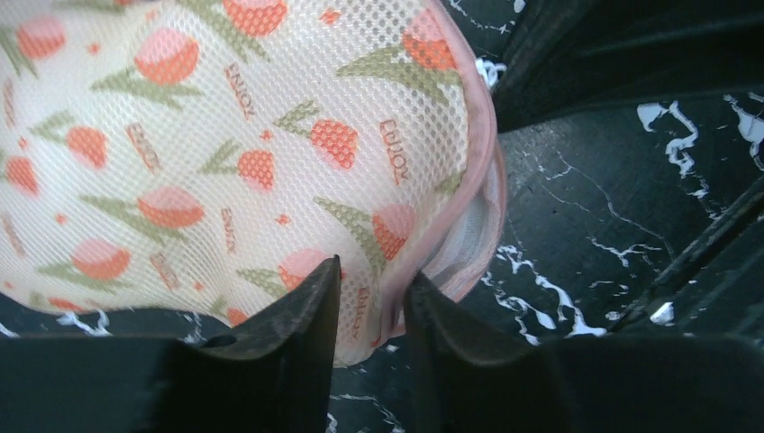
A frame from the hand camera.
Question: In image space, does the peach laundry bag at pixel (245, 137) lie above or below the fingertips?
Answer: above

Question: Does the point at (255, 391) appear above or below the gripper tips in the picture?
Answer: below

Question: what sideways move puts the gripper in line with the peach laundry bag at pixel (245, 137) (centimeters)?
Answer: 5.2cm to the left

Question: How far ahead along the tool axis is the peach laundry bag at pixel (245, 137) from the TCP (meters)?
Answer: roughly 0.049m

